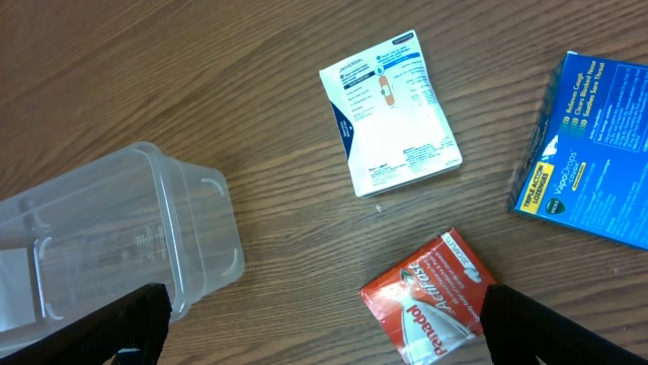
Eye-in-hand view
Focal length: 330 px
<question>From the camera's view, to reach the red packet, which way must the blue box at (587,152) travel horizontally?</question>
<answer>left</answer>
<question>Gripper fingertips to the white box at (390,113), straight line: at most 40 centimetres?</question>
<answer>yes</answer>
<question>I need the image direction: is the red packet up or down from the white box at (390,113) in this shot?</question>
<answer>down</answer>
